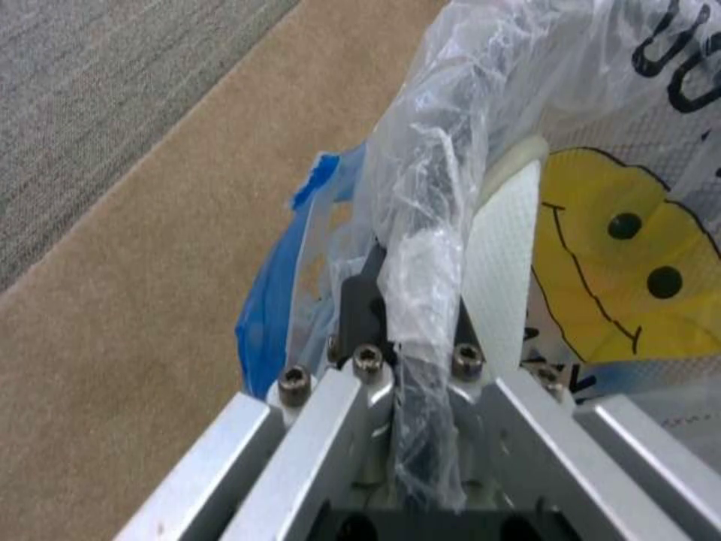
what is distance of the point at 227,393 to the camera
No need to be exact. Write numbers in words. Sixteen inches.
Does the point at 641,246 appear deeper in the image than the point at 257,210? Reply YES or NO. NO.
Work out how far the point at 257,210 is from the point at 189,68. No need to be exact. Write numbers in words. Nine inches.
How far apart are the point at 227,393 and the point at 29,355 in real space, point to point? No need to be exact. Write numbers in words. Eight inches.
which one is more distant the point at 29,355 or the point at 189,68 The point at 189,68.
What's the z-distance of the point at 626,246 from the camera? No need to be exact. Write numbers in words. Eight inches.
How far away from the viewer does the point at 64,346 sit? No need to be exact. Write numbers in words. Fifteen inches.
